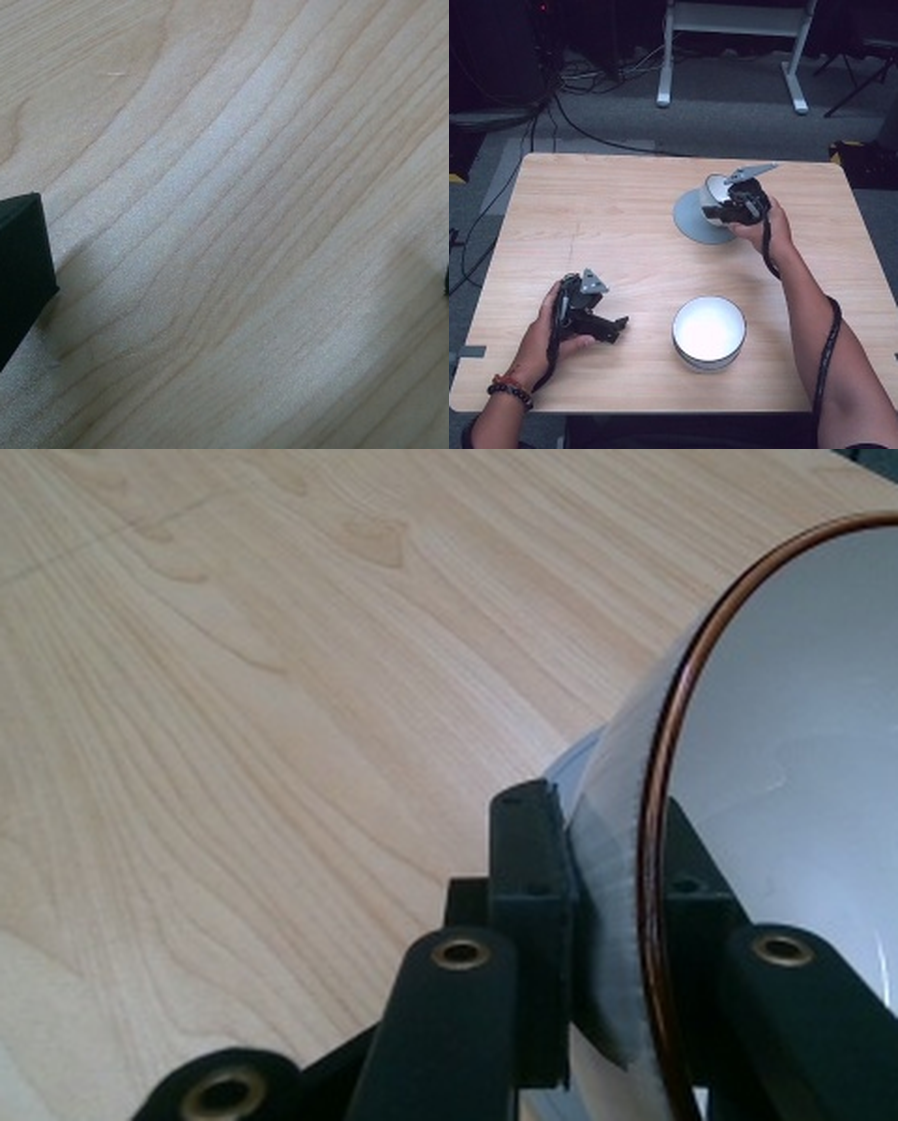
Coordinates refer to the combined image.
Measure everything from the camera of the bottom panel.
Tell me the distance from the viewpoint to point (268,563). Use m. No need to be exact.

0.29 m

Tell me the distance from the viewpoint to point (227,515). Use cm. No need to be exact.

31 cm

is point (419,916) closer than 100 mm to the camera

no

